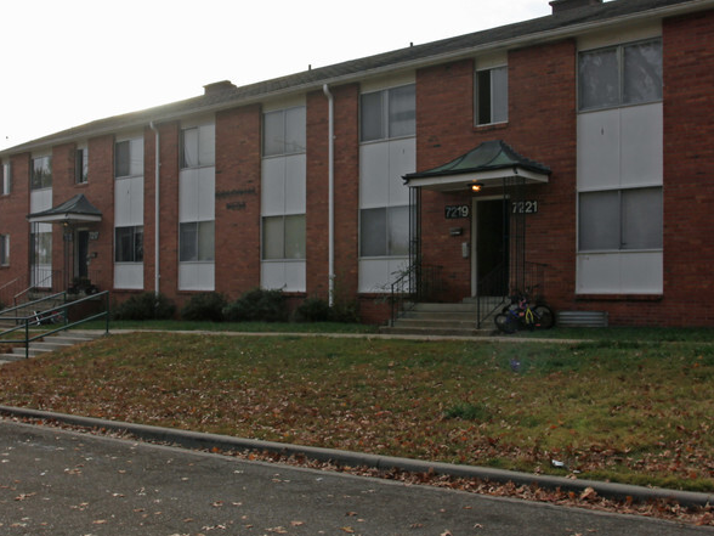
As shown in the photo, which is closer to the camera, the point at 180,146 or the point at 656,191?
the point at 656,191

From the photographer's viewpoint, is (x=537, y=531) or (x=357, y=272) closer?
(x=537, y=531)

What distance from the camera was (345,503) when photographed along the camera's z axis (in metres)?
6.98

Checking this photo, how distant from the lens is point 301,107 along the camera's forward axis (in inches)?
925

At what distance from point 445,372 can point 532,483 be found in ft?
16.9

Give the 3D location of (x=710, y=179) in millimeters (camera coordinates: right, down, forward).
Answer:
(6317, -1595, 15947)

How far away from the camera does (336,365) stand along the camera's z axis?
13.9 metres

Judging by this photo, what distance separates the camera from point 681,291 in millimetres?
16239

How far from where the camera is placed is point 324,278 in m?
22.4

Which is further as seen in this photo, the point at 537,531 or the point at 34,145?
the point at 34,145

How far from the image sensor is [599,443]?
822cm

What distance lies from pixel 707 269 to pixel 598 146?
3.19 m

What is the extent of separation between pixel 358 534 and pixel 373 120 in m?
16.5

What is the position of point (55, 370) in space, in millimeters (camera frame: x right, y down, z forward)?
(-5489, 1831, 16564)

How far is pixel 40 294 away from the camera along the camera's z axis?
104ft

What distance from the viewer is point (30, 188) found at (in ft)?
108

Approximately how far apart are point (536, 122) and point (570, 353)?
21.9 ft

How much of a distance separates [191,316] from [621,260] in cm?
1208

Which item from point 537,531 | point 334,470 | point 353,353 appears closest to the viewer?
point 537,531

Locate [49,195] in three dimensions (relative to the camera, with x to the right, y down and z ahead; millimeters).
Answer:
(-11040, -2644, 32188)

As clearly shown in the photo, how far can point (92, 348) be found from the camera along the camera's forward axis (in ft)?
62.5

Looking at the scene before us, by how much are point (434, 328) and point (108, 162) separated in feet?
50.9

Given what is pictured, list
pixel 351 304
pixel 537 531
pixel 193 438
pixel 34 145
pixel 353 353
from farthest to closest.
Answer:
pixel 34 145 → pixel 351 304 → pixel 353 353 → pixel 193 438 → pixel 537 531
